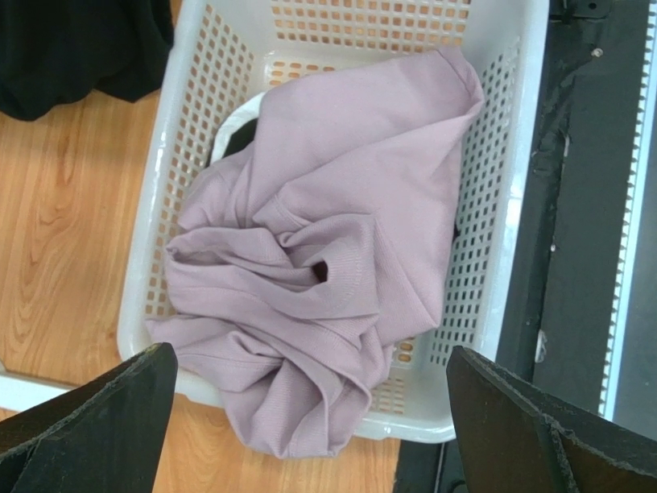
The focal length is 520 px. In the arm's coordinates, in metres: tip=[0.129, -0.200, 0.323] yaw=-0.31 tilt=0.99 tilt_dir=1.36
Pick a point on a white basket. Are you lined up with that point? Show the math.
White basket: at (254, 43)
Spot straight below the gripper: (362, 355)
Error right in the image: about -0.101 m
Error up in the image: about 0.279 m
Image right, in the arm's axes = (cos(yaw), sin(yaw)) = (cos(-0.31), sin(-0.31)) = (0.952, -0.305)
Image up, in the arm's axes = (-sin(yaw), cos(yaw)) = (0.305, 0.952)
Move = error right * image right + error up * image up = -0.101 * (0.952, -0.305) + 0.279 * (0.305, 0.952) = (-0.011, 0.296) m
New position = tip + move = (0.129, -0.200) + (-0.011, 0.296) = (0.118, 0.096) m
Length of the move = sqrt((-0.011)^2 + 0.296^2) = 0.296 m
Lined up (within 0.02 m)? 0.296 >= 0.02, so no
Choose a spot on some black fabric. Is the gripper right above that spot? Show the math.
Black fabric: at (14, 57)
Spot straight below the gripper: (362, 355)
Error right in the image: about -0.263 m
Error up in the image: about 0.224 m
Image right, in the arm's axes = (cos(yaw), sin(yaw)) = (cos(-0.31), sin(-0.31)) = (0.952, -0.305)
Image up, in the arm's axes = (-sin(yaw), cos(yaw)) = (0.305, 0.952)
Move = error right * image right + error up * image up = -0.263 * (0.952, -0.305) + 0.224 * (0.305, 0.952) = (-0.182, 0.293) m
New position = tip + move = (0.129, -0.200) + (-0.182, 0.293) = (-0.053, 0.093) m
Length of the move = sqrt((-0.182)^2 + 0.293^2) = 0.345 m
Lined up (within 0.02 m)? 0.345 >= 0.02, so no
